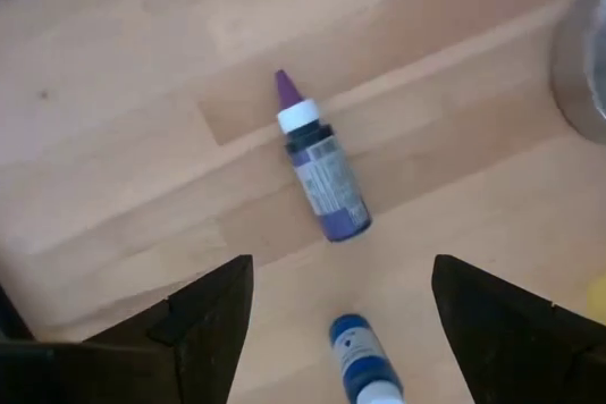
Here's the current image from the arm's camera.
What is the projected distance from the fingertips to the purple-tipped bottle along the approach direction, in centimeters? Roughly is fine. Just the number. 15
